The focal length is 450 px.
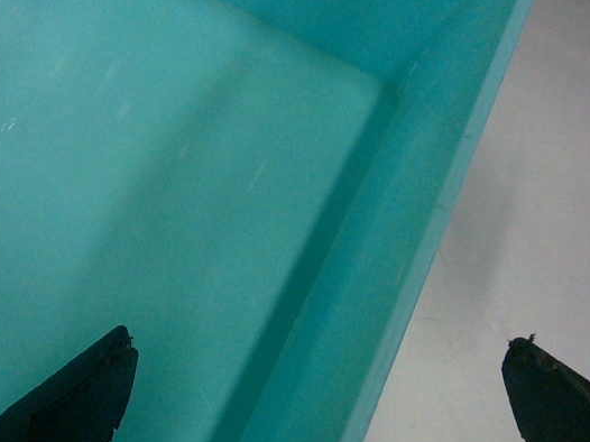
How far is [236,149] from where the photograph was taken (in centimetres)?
21.2

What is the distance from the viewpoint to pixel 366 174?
21.6 cm

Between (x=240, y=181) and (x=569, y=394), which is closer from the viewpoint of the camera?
(x=569, y=394)

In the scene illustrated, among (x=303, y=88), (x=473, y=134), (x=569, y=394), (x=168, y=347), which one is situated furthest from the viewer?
(x=303, y=88)

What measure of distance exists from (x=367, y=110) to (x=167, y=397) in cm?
16.2

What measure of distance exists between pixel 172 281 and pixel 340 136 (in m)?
0.106

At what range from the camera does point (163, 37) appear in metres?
0.225

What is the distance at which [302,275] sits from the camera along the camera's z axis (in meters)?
0.198

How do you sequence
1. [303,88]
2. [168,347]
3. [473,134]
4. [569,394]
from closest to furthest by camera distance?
1. [569,394]
2. [473,134]
3. [168,347]
4. [303,88]

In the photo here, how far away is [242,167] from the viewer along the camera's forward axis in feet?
0.689

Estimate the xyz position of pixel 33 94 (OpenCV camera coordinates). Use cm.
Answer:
(-12.1, -5.9, 20.6)

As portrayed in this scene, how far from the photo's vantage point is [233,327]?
0.613ft

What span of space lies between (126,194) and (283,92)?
0.091 m

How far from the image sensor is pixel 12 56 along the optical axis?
21.0 centimetres

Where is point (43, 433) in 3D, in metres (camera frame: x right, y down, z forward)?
(-0.039, 0.033, 0.066)

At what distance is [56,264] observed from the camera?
18.4cm

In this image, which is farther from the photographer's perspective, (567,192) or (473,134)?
(567,192)

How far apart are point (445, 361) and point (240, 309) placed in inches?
3.65

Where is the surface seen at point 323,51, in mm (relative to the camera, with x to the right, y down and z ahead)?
(14, -87, 235)

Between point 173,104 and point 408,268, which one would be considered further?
point 173,104

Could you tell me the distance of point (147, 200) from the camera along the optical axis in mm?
198

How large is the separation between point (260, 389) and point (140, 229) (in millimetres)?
85

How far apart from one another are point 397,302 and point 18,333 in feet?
0.513
